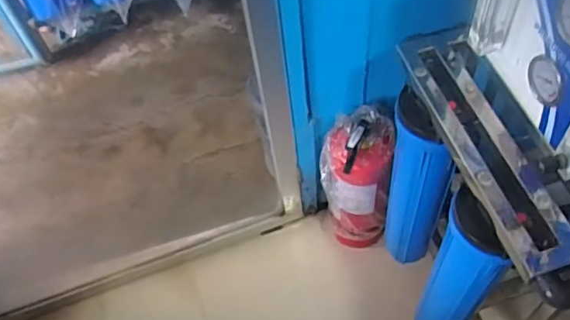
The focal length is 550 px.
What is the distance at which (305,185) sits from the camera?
135.2cm

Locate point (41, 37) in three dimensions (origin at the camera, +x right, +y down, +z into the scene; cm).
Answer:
(-79.8, -40.3, 183.2)

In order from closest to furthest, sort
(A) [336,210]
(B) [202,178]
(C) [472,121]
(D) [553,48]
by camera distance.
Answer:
(D) [553,48] → (C) [472,121] → (A) [336,210] → (B) [202,178]

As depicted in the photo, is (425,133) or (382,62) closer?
(425,133)

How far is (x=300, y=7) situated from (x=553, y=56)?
418 millimetres

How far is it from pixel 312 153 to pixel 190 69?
2.516 feet

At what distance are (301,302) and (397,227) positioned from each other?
0.376 metres

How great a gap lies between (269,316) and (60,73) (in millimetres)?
1100

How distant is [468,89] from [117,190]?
3.674 ft

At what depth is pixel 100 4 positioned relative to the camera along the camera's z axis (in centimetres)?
171.6

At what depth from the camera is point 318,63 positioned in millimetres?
1029

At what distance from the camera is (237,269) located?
1.419m

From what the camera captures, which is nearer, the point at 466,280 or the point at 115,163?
the point at 466,280

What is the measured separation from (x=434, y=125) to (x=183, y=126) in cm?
109.0

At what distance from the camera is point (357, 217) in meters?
1.271

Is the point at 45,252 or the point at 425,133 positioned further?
the point at 45,252

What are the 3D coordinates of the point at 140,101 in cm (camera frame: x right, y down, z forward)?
(-46.5, -18.8, 179.1)

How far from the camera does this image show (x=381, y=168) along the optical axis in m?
1.131

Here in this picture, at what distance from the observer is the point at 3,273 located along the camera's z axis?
4.718ft

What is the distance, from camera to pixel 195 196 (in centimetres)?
162.9

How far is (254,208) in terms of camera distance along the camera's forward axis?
167.6 cm

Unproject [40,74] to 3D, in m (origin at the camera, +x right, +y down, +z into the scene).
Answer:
(-0.812, -0.285, 1.864)

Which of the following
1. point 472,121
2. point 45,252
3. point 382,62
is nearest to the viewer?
point 472,121
